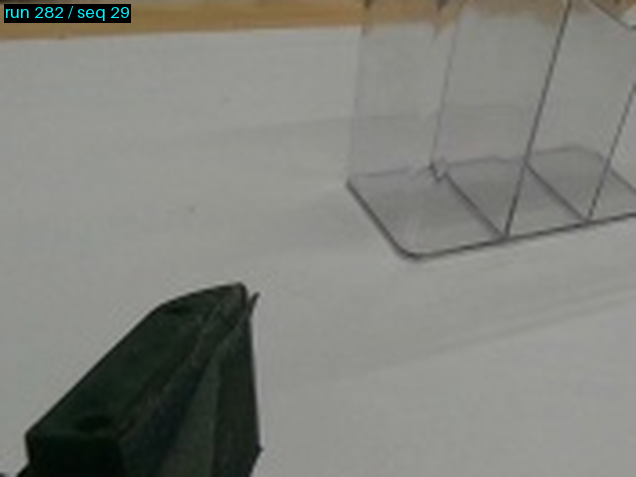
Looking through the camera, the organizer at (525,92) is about 259 mm away.
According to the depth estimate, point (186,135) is 349 mm from the camera.
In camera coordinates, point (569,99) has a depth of 267 mm.
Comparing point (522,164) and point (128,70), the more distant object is point (128,70).
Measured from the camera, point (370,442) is 218 mm away.
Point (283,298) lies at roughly 266 mm from the camera.
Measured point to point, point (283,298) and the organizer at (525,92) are 106 mm apart.
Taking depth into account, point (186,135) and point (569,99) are 163 mm apart.
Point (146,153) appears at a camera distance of 334 mm.
